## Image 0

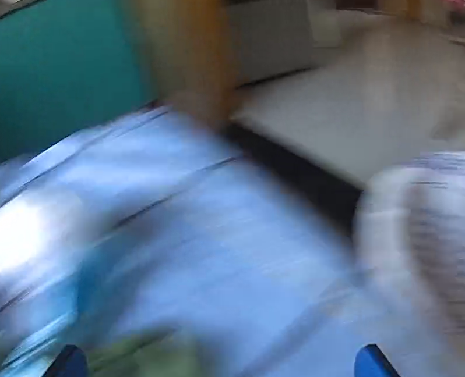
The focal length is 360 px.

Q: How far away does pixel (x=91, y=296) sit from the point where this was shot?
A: 20cm
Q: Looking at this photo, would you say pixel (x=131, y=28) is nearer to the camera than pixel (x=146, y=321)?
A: no
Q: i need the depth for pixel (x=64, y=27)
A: 139cm
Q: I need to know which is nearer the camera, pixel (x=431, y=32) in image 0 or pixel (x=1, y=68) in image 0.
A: pixel (x=1, y=68) in image 0
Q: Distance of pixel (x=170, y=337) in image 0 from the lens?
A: 18cm
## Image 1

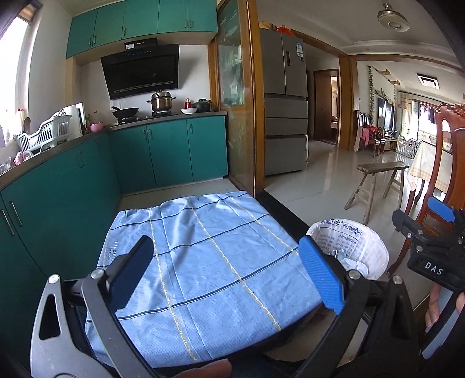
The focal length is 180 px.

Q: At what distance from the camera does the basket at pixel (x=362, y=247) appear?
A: 45cm
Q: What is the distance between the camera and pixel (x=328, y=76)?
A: 362cm
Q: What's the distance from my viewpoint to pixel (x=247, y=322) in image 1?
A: 25cm
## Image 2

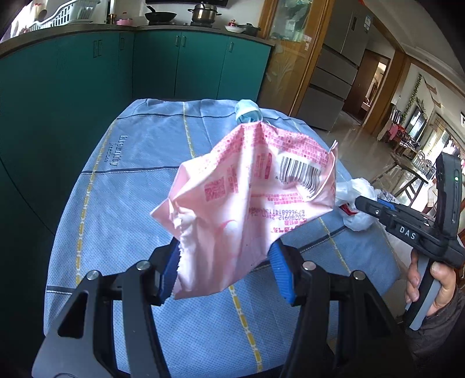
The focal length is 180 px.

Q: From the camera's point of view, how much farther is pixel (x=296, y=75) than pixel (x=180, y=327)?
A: 96cm
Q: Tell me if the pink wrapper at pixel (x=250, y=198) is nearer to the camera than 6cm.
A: no
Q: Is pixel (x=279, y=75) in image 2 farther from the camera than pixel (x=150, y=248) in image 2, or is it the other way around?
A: pixel (x=279, y=75) in image 2
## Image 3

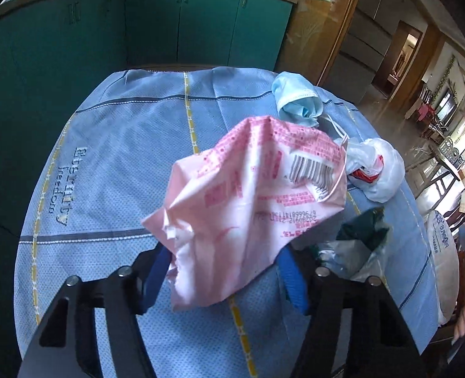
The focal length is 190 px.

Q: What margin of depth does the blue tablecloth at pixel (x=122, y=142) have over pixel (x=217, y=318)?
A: 6cm
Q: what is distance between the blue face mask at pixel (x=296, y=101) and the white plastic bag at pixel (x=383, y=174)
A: 12cm
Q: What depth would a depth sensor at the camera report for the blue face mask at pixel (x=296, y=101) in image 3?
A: 19cm
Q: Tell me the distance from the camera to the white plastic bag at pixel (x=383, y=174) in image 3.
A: 15cm
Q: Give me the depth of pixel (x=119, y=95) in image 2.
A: 106cm
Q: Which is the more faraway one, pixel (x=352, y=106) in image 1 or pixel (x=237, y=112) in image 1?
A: pixel (x=352, y=106) in image 1
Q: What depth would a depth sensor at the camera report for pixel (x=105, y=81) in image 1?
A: 160cm
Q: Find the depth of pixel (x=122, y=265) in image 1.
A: 7cm
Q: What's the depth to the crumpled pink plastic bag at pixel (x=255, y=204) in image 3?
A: 10cm
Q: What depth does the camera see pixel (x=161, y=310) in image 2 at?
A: 12cm
